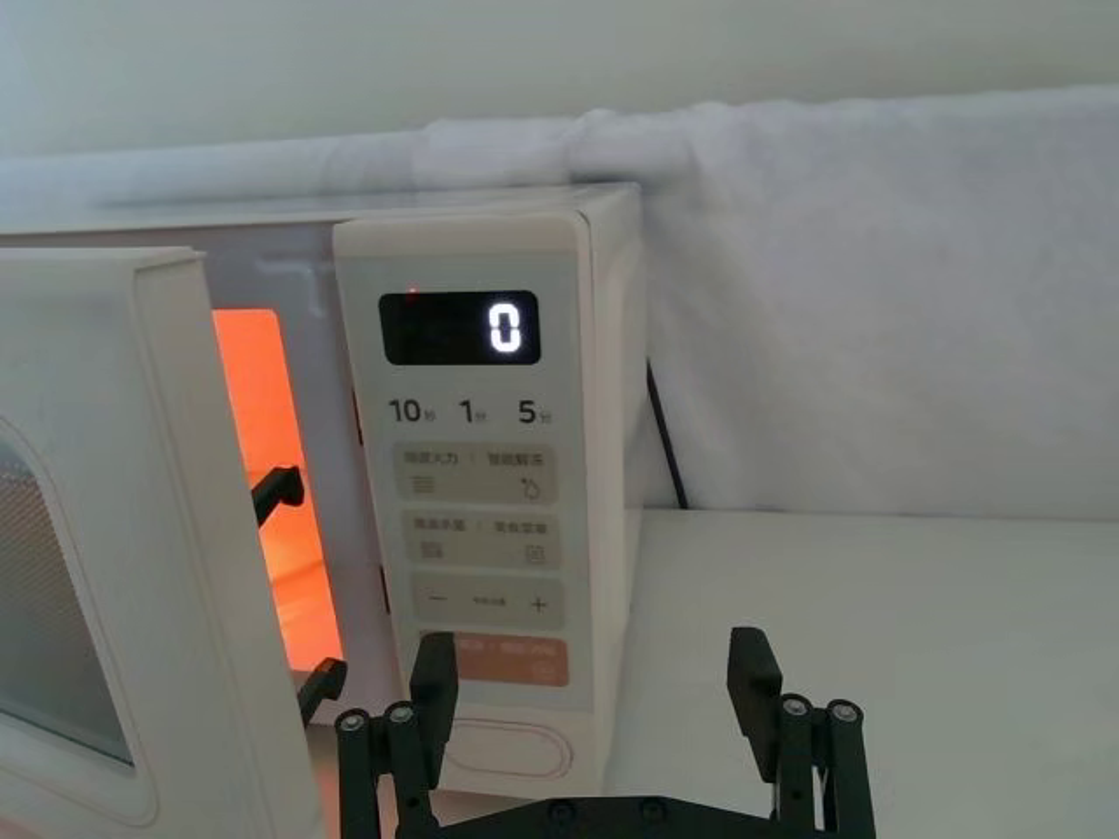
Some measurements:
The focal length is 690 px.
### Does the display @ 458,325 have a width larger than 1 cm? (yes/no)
yes

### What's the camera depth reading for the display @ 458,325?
about 22.0 cm

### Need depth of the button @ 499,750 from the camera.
about 28.1 cm

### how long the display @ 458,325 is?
about 5.2 cm

